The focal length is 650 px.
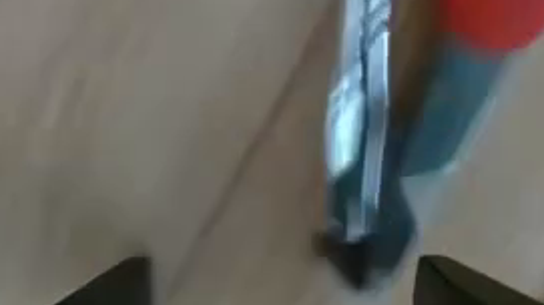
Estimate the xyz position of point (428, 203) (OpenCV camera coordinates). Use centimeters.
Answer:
(2.7, 0.9, 11.2)

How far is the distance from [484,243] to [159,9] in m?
0.070

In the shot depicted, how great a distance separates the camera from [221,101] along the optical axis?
99 millimetres

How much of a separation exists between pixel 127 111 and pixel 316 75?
29 millimetres

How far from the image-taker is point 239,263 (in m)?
0.108

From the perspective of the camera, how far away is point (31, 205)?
97 mm

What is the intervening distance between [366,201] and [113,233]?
41mm

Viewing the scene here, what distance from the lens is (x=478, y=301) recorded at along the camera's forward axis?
0.088 meters

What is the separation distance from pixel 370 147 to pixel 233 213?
2.4cm

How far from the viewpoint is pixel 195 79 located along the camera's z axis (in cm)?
9.7

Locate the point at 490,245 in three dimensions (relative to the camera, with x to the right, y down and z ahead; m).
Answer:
(0.039, 0.017, 0.119)

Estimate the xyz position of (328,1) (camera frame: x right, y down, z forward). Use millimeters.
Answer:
(8, -22, 98)

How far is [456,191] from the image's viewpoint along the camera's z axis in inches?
4.48

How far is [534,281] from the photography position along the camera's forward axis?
12.3 cm

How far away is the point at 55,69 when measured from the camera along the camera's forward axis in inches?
3.63

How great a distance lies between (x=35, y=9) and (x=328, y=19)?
0.042 meters

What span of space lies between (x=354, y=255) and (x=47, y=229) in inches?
1.95

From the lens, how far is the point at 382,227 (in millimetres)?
108
